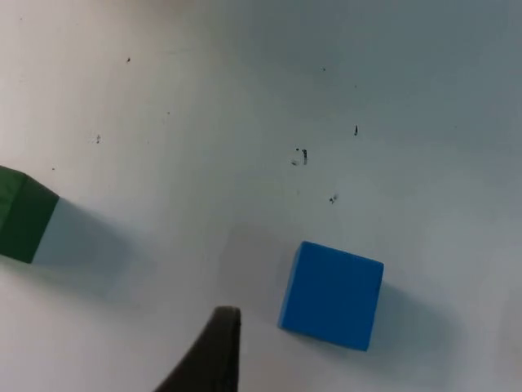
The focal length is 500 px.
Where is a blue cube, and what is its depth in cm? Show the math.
Position in the image: (332, 295)
Edge pixels: (288, 284), (376, 307)
Span in pixels = √((376 − 288)² + (307 − 284)²) = 91 px
Actual span ≈ 5.0 cm
Distance from the camera = focal length × actual span / span in pixels = 500 × 5.0 / 91 = 27.5 cm
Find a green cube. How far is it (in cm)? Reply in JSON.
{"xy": [24, 214], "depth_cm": 30.4}
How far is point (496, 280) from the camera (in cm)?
32.9
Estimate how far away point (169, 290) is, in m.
0.326
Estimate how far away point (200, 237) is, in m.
0.335
